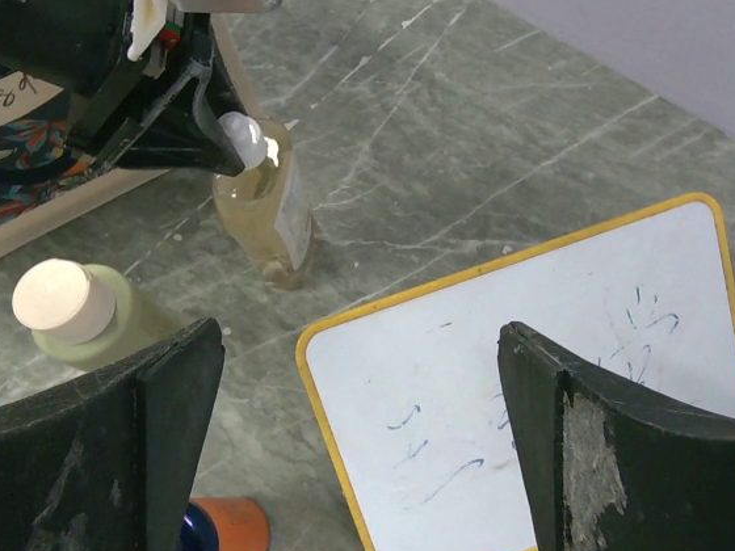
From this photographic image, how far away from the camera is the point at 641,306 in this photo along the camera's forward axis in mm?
343

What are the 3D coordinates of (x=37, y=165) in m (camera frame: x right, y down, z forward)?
(-0.282, -0.094, 0.442)

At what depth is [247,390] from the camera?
0.445 metres

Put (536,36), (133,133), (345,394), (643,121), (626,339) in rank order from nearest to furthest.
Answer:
(133,133) → (345,394) → (626,339) → (643,121) → (536,36)

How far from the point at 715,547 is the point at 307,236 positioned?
398 mm

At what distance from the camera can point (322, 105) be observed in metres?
0.558

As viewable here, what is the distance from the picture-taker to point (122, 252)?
50.3 centimetres

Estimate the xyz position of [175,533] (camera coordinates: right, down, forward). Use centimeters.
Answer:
(-4.3, 5.7, 11.5)

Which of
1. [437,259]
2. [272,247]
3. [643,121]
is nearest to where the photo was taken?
[272,247]

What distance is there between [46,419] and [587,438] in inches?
3.42

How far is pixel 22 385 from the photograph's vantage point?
18.08 inches

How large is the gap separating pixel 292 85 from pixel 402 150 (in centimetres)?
15.1

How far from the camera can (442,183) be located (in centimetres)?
51.2

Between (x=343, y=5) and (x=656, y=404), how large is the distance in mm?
638

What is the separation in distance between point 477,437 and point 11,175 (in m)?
0.400

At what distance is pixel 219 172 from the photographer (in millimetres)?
324

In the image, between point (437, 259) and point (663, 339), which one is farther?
point (437, 259)

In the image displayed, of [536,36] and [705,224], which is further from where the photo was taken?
[536,36]

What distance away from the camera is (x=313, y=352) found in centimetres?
31.6

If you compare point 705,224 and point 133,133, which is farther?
point 705,224

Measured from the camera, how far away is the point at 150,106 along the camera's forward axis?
24.1 centimetres

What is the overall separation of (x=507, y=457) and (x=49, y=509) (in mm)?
323

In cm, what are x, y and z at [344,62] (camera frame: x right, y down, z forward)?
(-2.6, -24.1, 58.0)
